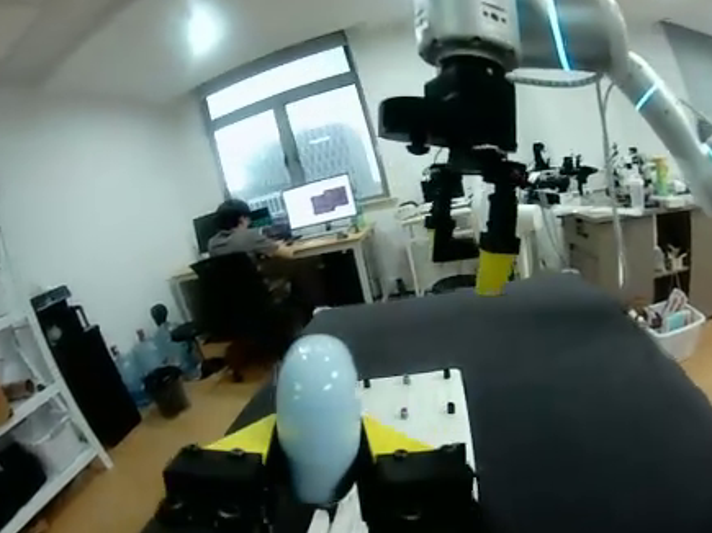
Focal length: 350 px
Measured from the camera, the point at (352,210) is 2527 millimeters away.
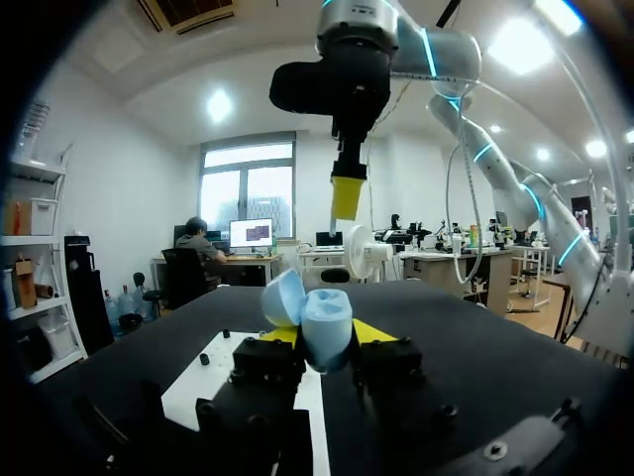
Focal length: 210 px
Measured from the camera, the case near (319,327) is 88 millimeters away.
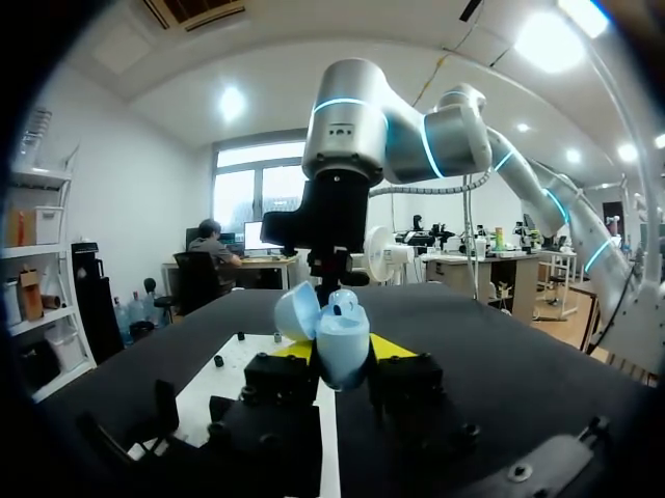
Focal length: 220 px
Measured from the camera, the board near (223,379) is 184 millimeters away.
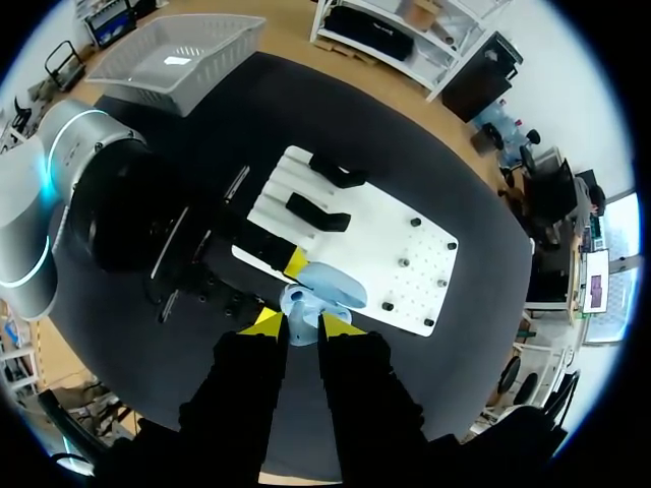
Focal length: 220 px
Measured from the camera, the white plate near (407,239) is 273 millimeters away.
